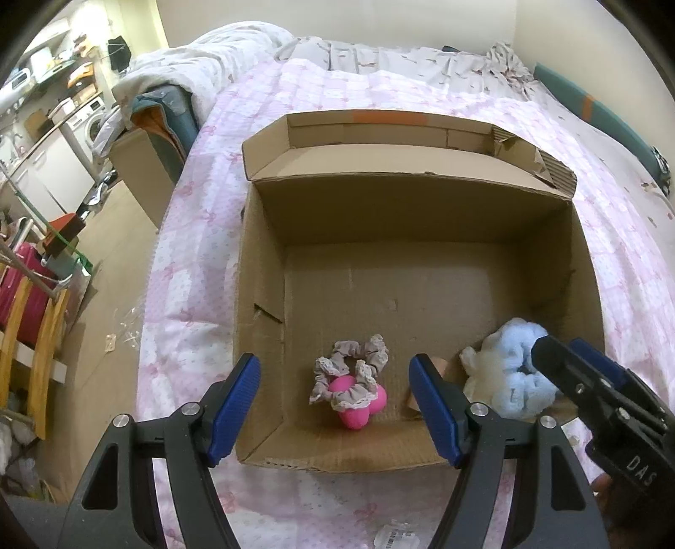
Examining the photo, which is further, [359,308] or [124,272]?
[124,272]

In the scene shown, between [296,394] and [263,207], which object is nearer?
[263,207]

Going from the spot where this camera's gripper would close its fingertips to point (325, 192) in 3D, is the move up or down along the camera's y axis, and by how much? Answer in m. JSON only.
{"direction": "up", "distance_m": 0.103}

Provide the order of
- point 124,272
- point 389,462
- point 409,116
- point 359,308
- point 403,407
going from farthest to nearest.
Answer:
point 124,272 > point 409,116 > point 359,308 > point 403,407 > point 389,462

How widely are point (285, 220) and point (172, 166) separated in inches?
13.83

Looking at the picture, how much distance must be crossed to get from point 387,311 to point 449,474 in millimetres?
164

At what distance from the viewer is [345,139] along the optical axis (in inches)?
11.61

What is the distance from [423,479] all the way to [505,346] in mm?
131

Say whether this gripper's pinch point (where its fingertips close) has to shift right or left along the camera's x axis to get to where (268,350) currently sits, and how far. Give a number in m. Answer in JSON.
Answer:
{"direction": "left", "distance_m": 0.051}

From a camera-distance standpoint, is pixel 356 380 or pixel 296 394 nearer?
pixel 356 380

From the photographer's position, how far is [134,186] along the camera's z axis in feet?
2.078

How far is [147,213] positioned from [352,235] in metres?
0.917

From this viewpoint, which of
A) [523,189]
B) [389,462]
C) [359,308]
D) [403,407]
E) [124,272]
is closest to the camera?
[389,462]

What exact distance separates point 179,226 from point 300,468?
1.094 feet

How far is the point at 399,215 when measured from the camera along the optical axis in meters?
0.207

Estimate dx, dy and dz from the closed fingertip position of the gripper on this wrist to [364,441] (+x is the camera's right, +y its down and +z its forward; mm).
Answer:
(21, 75, 31)

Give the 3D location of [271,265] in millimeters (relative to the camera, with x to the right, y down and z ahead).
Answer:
(-52, -17, 206)

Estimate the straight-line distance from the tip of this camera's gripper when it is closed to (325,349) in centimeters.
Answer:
10.1

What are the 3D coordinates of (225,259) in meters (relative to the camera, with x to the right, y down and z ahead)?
(-0.129, -0.033, 0.289)

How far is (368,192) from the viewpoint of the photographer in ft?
0.582

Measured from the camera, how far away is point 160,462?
17.5 centimetres

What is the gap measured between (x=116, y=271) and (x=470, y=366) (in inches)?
56.66

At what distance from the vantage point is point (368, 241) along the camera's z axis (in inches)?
10.02

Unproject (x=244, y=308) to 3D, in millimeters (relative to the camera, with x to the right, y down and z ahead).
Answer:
(-53, 12, 147)

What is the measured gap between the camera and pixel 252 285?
163 mm

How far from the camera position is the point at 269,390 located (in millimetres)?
185

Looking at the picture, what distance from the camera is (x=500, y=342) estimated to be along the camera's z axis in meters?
0.179
